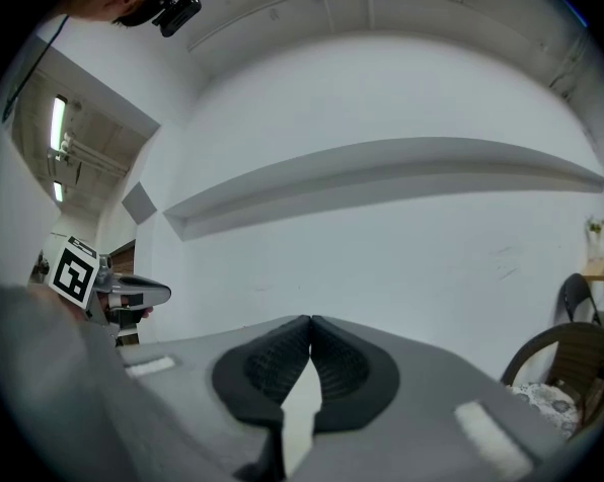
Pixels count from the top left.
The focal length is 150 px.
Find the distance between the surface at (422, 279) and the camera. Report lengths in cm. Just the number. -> 44.4
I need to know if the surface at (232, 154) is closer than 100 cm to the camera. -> Yep.
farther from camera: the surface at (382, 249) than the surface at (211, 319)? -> Nope.
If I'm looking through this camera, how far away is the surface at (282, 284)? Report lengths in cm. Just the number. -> 60.2
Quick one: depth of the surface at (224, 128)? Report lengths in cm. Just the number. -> 67.5
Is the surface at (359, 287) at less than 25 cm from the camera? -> Nope.
